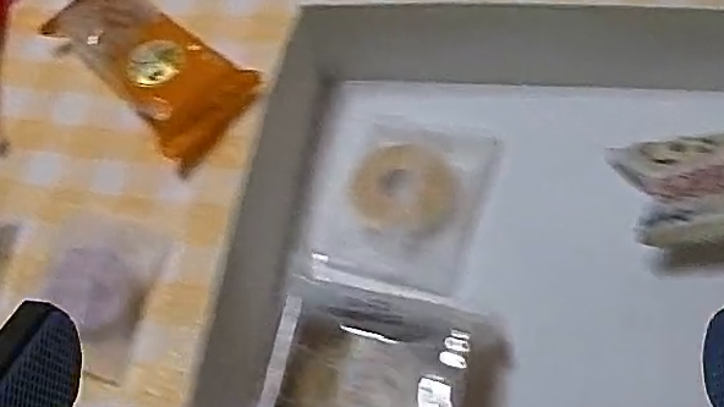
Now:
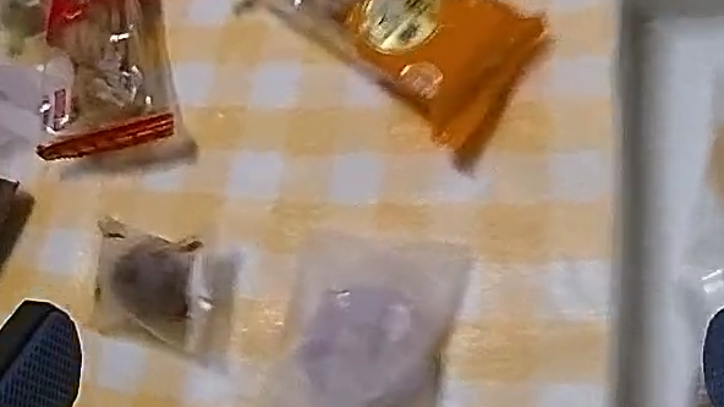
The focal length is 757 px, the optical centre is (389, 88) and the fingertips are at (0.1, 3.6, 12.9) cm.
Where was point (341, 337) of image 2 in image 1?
[72, 282]
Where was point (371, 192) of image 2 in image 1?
[118, 187]
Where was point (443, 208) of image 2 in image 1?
[164, 203]
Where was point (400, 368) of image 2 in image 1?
[108, 308]
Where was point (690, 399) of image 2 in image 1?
[288, 346]
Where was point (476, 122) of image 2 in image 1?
[193, 143]
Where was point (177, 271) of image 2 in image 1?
out of view
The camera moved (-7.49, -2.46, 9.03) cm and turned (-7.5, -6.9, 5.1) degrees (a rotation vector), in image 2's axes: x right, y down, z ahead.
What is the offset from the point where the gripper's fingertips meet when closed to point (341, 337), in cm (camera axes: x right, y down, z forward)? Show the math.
Same point in image 1: (72, 282)
Lens distortion: too large to triangulate
Depth by eye ~ 22.6 cm
Right of the camera ~ -1.5 cm
Down from the camera ~ 7.8 cm
From the fingertips = (right, down, depth) - fingertips = (-1.5, 7.8, 22.6) - (0.1, 3.6, 12.9) = (-1.6, 4.2, 9.7) cm
Between the fingers? no
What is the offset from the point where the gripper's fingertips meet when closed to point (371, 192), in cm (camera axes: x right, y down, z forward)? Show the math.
Same point in image 1: (118, 187)
Lens distortion: too large to triangulate
Depth by eye ~ 25.1 cm
Right of the camera = (x - centre x) * depth / focal length = (371 - 389) * 25.1 / 757 = -0.6 cm
Down from the camera = (y - centre y) * depth / focal length = (192 - 88) * 25.1 / 757 = 3.4 cm
From the fingertips = (right, down, depth) - fingertips = (-0.6, 3.4, 25.1) - (0.1, 3.6, 12.9) = (-0.7, -0.2, 12.2) cm
Between the fingers? no
